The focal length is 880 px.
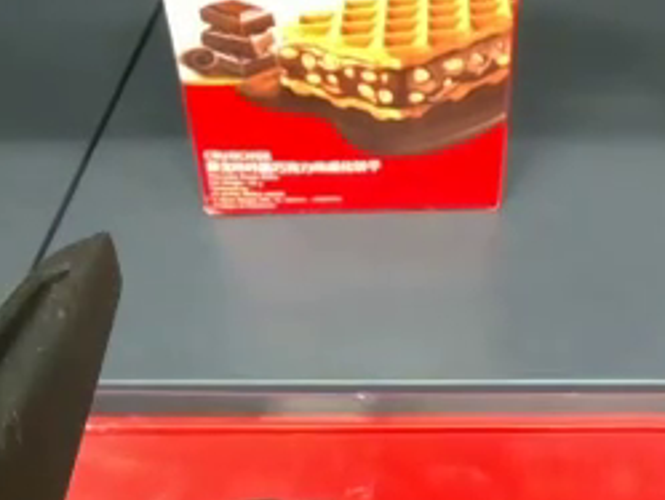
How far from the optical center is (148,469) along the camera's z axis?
0.241 m

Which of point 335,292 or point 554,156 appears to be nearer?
point 335,292

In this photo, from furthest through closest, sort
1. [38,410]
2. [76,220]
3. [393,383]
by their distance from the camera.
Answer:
[76,220]
[393,383]
[38,410]

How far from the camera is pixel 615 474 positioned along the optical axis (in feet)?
0.747

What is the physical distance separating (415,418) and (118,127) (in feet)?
0.573

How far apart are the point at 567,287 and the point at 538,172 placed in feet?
0.196

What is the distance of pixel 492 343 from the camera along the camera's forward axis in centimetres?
24.3

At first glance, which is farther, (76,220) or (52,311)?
(76,220)

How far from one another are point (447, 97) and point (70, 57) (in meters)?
0.190

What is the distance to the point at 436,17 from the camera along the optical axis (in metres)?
0.253

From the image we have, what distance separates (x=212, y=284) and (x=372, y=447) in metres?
0.075

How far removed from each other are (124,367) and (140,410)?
0.045ft

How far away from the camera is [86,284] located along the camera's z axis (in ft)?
0.376

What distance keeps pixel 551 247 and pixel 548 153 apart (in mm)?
53

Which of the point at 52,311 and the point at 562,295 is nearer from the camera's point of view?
the point at 52,311

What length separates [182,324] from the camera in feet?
0.848

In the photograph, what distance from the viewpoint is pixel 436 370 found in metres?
0.237

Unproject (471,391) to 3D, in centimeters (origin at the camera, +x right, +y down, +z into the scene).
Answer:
(3.8, 3.8, 22.9)

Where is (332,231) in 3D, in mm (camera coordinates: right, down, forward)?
(1, -6, 286)

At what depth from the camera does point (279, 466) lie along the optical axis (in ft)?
0.775

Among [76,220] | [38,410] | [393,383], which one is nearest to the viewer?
[38,410]

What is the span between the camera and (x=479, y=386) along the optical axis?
230 mm

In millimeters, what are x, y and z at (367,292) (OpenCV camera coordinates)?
(11, 13, 262)
